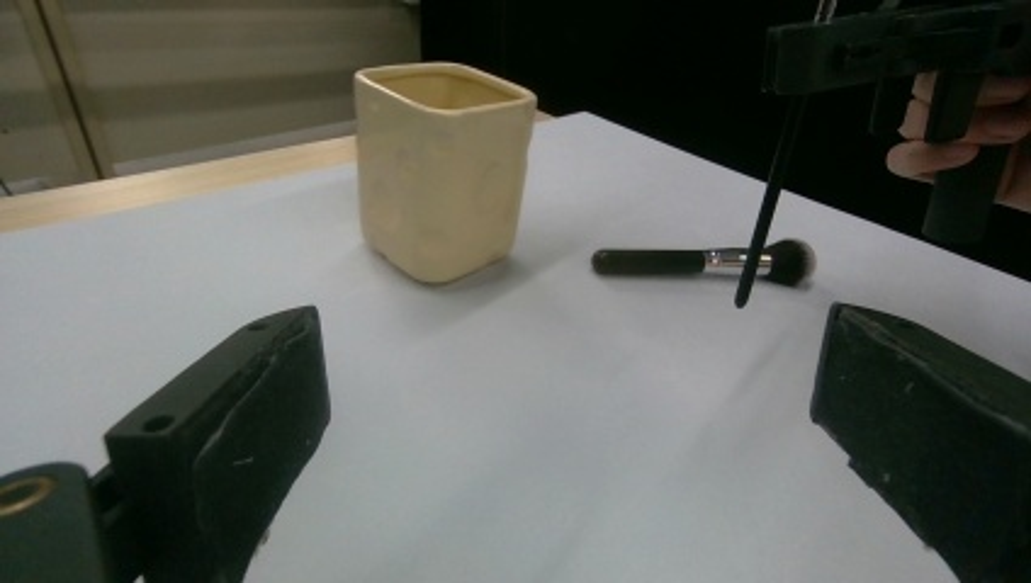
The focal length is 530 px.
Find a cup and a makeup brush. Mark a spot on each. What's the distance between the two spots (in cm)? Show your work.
Cup: at (446, 115), depth ~ 25.5 cm
Makeup brush: at (789, 258), depth ~ 36.8 cm
Offset across the image ~ 23.3 cm
Depth offset = 36.8 - 25.5 = 11.3 cm
Straight-line distance = sqrt(offset across the image**2 + depth offset**2) = sqrt(23.3**2 + 11.3**2) = 25.9 cm
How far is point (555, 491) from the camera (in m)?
0.22
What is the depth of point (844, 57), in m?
0.19
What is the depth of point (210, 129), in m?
1.39
